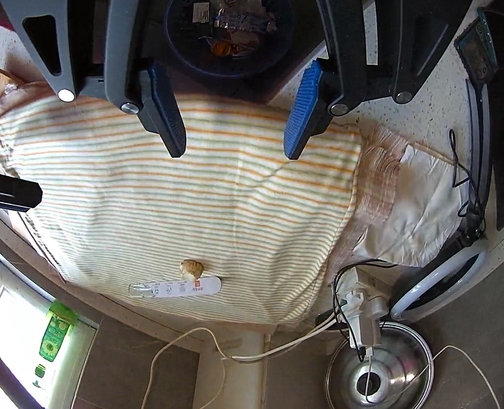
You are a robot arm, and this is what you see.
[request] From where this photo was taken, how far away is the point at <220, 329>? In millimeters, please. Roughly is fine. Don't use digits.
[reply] Five hundred fifty-nine millimetres.
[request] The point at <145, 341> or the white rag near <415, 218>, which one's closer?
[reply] The white rag near <415, 218>.
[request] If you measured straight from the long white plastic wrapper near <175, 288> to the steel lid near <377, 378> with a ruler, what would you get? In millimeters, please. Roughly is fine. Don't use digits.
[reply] Four hundred ninety-one millimetres.
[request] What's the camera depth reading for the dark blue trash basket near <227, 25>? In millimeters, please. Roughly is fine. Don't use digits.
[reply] Four hundred thirty-three millimetres.
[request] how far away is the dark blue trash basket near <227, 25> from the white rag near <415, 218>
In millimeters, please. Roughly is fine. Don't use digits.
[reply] Five hundred sixty-five millimetres.
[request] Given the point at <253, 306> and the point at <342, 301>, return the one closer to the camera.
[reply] The point at <342, 301>.
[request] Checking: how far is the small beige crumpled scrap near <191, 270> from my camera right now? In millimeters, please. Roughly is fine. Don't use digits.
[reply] Three hundred sixteen millimetres.
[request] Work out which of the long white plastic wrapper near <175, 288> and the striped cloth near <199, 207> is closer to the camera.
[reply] The striped cloth.
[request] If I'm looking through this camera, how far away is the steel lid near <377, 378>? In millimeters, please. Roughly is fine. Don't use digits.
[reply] Three hundred forty-five millimetres.
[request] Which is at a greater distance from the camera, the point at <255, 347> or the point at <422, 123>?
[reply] The point at <255, 347>.
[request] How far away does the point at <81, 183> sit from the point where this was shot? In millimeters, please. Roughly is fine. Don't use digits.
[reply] Two hundred forty-three millimetres.
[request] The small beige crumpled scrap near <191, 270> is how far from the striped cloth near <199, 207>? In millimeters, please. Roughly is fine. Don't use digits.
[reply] One hundred ten millimetres.
